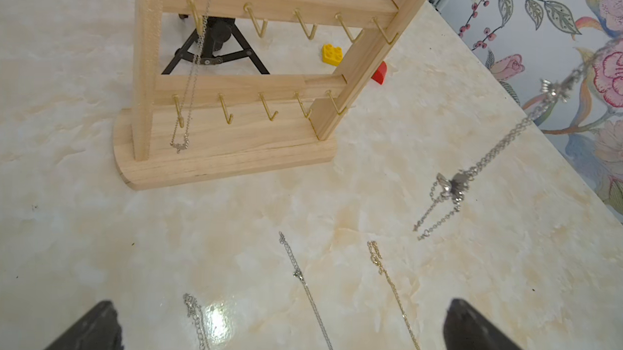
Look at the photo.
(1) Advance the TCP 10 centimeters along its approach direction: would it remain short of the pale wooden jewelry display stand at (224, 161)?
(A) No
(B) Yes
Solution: B
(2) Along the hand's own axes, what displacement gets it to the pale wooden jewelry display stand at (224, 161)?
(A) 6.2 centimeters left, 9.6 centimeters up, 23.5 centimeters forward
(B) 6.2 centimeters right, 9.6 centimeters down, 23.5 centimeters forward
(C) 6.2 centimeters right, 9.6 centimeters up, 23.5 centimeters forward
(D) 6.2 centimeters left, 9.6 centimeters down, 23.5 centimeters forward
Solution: D
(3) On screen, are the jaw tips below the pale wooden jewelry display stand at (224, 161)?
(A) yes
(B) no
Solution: A
